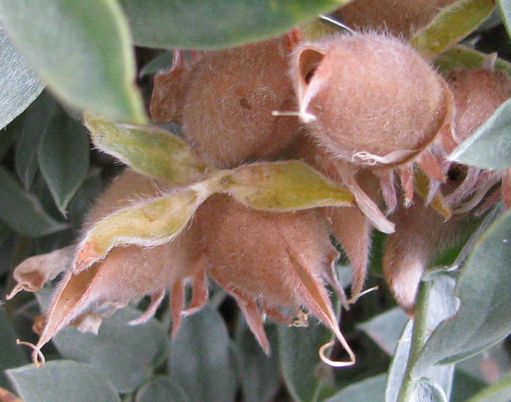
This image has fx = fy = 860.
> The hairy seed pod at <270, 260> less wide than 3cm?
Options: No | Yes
Yes
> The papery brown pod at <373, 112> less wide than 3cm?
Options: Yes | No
Yes
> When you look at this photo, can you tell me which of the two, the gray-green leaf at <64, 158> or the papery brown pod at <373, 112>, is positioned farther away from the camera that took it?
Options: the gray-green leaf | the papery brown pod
the gray-green leaf
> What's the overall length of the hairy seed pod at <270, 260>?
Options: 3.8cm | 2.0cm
2.0cm
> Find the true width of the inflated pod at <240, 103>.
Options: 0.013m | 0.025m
0.013m
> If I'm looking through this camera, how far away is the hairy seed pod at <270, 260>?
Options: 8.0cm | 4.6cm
8.0cm
